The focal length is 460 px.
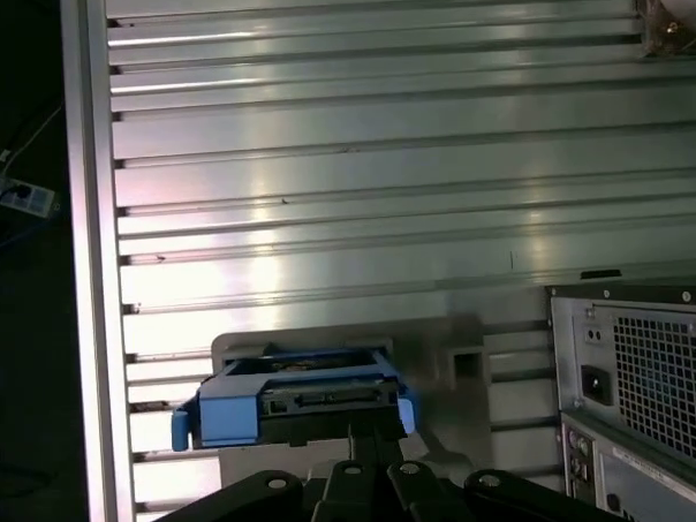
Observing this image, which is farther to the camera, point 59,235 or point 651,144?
point 59,235

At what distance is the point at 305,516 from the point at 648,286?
0.235m

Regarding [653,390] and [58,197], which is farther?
[58,197]

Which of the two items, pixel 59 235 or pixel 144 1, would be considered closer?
pixel 144 1

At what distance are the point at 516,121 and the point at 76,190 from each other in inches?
14.53

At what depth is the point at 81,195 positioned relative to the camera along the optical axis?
14.48 inches

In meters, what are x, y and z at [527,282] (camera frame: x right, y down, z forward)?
(0.149, 0.018, 0.380)

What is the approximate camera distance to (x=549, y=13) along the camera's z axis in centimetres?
39.2

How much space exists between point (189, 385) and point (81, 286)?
0.390 feet

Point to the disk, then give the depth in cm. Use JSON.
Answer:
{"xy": [295, 403], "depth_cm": 21.6}

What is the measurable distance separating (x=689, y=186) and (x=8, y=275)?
1385 millimetres

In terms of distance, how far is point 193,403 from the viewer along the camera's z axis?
0.220 m

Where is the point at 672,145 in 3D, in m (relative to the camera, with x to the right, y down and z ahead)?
(0.278, -0.099, 0.390)

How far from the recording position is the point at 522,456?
37.2 centimetres

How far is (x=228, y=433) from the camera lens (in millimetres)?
210

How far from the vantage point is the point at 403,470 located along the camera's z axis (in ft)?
0.367

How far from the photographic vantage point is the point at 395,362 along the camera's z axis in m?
0.366

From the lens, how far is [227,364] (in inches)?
12.83
